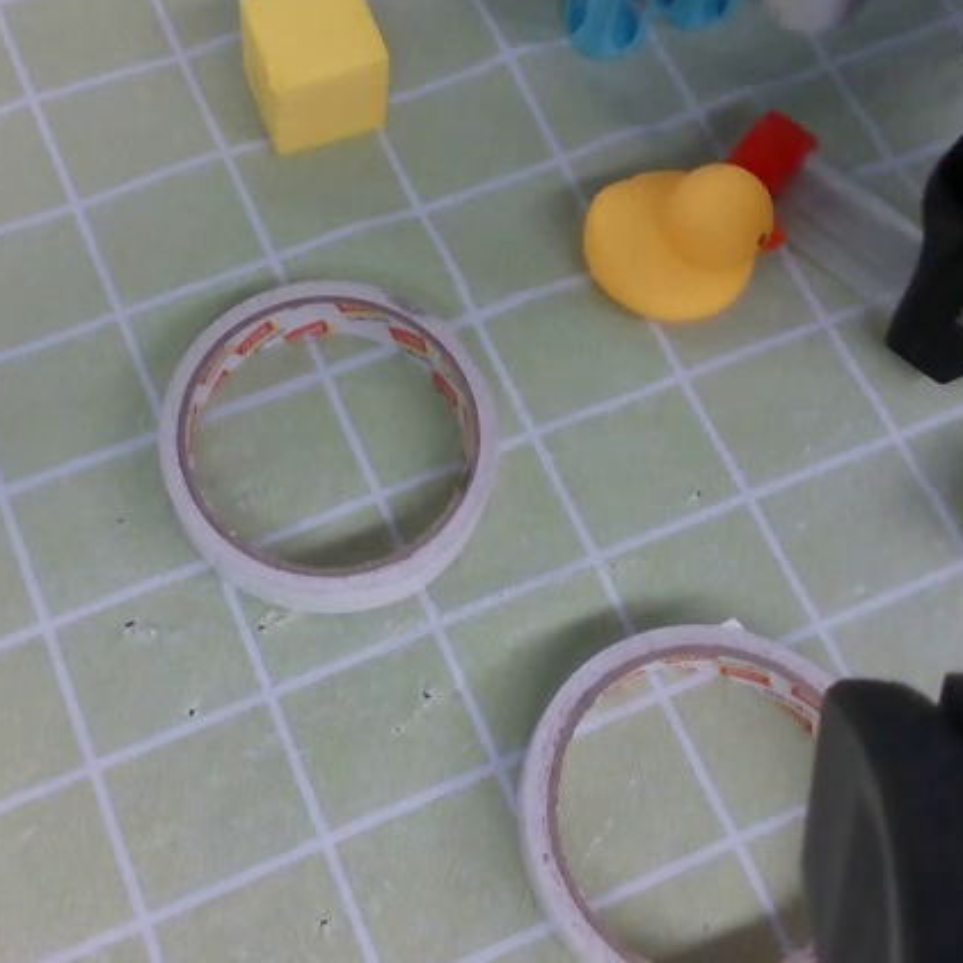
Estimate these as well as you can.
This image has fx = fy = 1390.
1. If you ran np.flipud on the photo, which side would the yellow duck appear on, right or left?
Right
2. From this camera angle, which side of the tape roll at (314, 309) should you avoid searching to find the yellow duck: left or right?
Left
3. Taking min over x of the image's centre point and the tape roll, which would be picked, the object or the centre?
The object
